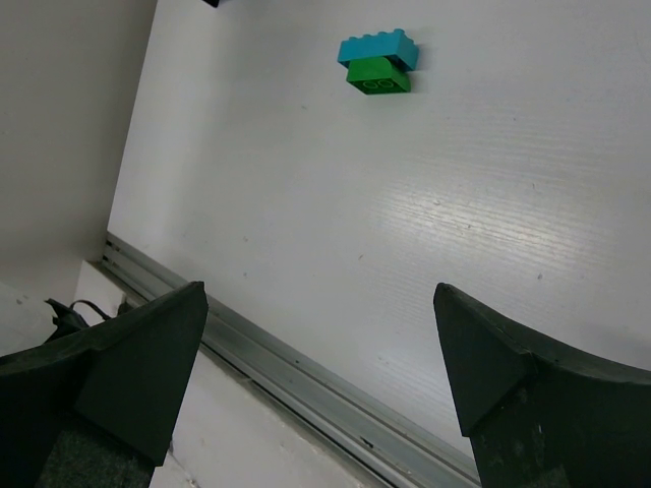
how much behind the teal lego at (376, 48) is pixel (175, 101)
No need to be exact. Don't use digits.
eleven inches

Pixel (359, 399) vs pixel (206, 350): is the first one nearer the camera?
yes

From this vantage point, how far off is pixel (260, 429)? No need to be exact. Don't use digits.
sixteen inches

Which is closer to where the photo was taken from, pixel (601, 237) or pixel (40, 229)?
pixel (601, 237)

Checking: how far is pixel (128, 388) from my camera right now? No need to be exact. Don't use digits.
four inches

Can you estimate how far pixel (601, 237) is from pixel (206, 350)? No need to be exact. Don't use digits.
seventeen inches

Distance, the teal lego at (376, 48) to pixel (260, 429)? No need to be exact. Don't use digits.
fifteen inches

